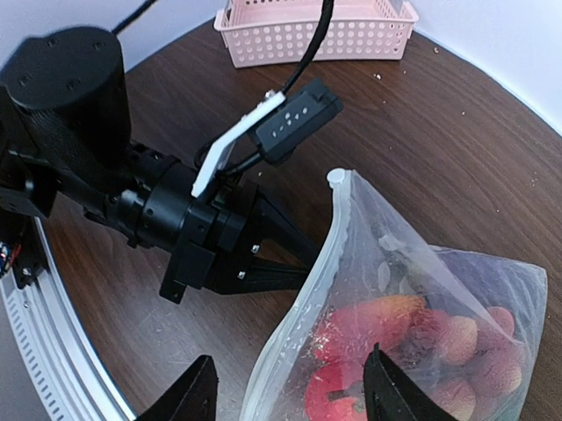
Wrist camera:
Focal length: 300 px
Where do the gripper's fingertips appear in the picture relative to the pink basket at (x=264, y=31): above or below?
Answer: below
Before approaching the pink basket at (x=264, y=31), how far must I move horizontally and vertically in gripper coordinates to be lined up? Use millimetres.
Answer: 31 to the left; 167 up
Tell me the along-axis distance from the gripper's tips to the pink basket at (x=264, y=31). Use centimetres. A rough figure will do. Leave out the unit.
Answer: 37
